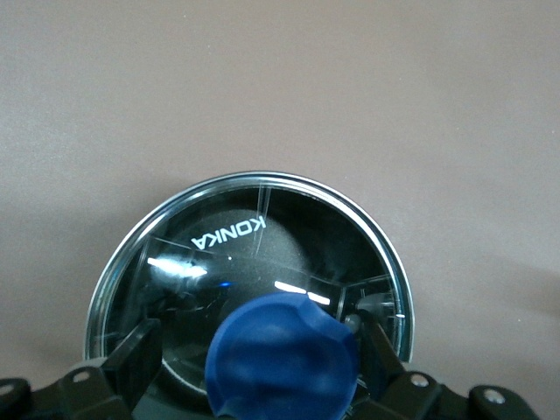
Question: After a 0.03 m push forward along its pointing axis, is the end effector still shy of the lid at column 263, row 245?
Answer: yep

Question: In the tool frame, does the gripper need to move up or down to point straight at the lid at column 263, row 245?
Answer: up

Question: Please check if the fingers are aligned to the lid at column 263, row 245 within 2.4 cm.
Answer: nope

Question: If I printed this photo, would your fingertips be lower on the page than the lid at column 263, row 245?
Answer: yep

